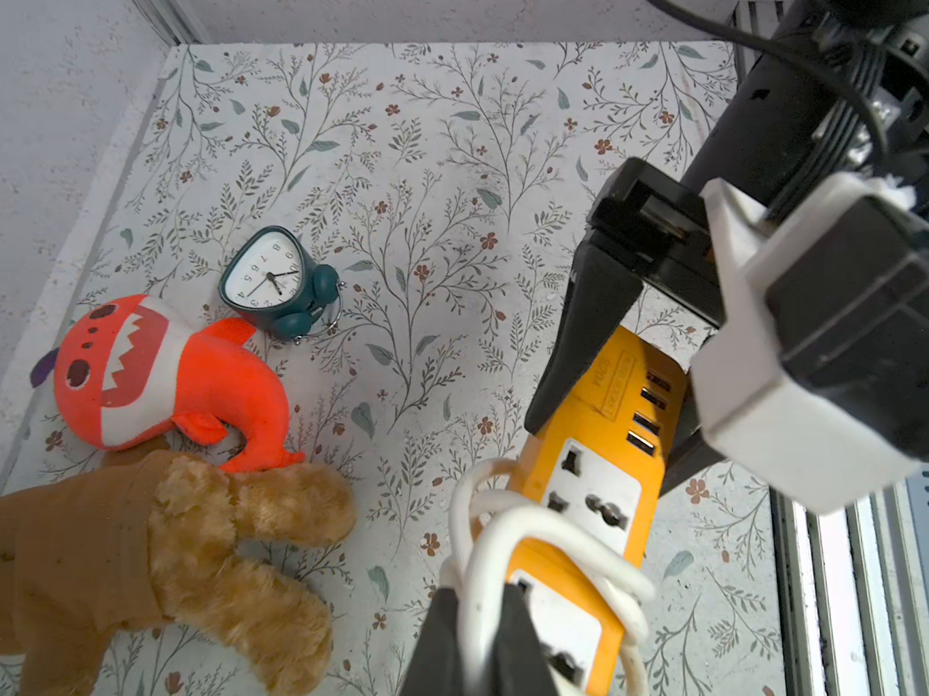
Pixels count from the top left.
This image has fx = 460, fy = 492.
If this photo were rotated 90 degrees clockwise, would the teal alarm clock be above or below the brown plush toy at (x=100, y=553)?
below
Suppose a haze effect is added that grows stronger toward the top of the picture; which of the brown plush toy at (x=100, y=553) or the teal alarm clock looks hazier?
the teal alarm clock
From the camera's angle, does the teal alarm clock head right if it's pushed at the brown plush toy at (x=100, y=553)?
no
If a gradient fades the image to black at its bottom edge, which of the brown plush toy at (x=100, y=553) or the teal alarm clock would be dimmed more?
the brown plush toy
